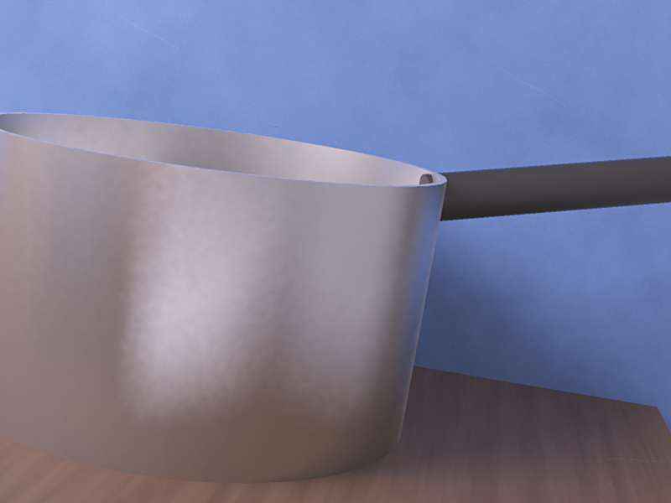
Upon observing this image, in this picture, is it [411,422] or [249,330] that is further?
[411,422]

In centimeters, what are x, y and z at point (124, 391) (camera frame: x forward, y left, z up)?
(42.6, 7.6, -5.1)

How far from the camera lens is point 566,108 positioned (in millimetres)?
617

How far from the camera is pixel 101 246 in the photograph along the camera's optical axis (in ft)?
1.377

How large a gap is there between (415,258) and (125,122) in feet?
0.629

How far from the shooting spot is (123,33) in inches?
25.28

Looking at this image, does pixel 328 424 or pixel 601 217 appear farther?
pixel 601 217

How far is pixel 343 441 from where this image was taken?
0.459 metres

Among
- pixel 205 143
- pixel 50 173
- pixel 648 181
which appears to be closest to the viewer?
pixel 50 173

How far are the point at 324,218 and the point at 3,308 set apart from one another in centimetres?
12.8

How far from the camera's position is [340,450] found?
18.07 inches

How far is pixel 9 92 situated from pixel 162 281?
0.284 metres

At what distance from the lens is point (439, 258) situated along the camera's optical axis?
63.7 cm

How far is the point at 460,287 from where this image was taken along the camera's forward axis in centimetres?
63.8

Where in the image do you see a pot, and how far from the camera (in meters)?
[231,290], 0.420 meters

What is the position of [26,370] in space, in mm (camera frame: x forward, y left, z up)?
(441, 116, -44)

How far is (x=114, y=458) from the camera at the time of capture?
0.431 meters

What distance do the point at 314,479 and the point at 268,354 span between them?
5.7cm
